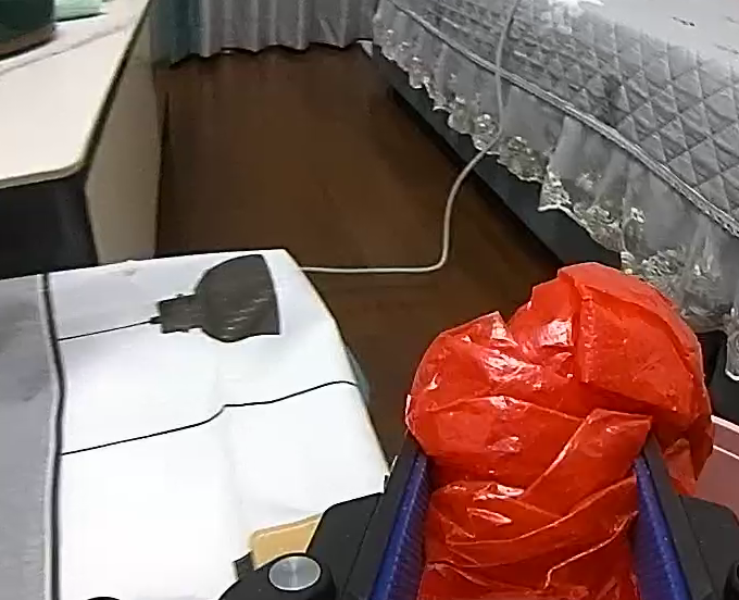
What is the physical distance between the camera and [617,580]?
100 mm

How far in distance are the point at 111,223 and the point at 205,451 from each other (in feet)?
0.650

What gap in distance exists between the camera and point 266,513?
24.9 centimetres

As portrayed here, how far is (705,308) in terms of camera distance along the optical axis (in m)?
0.595

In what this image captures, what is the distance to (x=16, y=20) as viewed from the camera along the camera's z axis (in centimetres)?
52.4

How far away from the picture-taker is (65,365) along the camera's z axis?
0.317 metres

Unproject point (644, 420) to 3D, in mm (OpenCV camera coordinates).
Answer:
(45, 20, 102)

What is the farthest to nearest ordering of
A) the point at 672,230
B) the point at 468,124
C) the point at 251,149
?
the point at 251,149
the point at 468,124
the point at 672,230

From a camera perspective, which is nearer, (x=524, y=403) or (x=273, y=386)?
(x=524, y=403)

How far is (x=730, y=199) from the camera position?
1.768 ft

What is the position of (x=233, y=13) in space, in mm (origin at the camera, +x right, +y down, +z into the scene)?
(-477, -898, 1994)

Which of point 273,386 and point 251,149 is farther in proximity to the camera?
point 251,149

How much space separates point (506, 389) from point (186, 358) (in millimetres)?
238

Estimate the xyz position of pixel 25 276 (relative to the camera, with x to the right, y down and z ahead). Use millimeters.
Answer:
(-184, -11, 320)

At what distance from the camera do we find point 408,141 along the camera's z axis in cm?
141.5

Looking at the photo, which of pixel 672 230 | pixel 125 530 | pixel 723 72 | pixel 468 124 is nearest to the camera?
pixel 125 530

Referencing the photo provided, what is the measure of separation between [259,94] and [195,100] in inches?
6.88

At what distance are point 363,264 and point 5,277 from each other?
714mm

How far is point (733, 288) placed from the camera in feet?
1.821

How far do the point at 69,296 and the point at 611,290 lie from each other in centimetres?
28.6

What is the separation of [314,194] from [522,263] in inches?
16.50

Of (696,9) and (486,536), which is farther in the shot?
(696,9)

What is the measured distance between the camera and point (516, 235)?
1.073 meters
